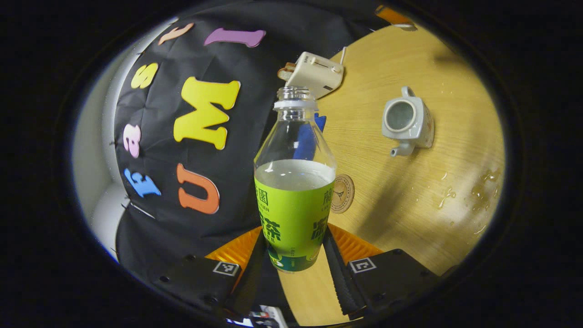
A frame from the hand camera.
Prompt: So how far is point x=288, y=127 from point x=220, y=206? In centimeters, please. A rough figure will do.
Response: 68cm

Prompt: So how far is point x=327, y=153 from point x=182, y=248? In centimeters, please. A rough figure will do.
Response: 102cm

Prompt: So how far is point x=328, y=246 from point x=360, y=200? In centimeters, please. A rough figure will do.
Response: 15cm

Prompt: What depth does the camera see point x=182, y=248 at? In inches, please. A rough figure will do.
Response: 22in

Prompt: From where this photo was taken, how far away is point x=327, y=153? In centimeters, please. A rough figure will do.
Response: 9cm

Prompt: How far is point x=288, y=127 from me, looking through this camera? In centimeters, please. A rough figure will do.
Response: 9cm

